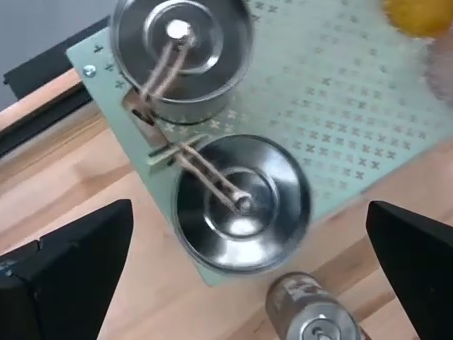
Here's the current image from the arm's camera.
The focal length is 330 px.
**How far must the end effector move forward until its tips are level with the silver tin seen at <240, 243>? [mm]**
47 mm

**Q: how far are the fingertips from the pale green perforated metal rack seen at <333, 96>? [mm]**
191 mm

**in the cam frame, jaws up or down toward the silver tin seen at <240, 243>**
Down

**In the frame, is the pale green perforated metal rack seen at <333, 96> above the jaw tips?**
Yes

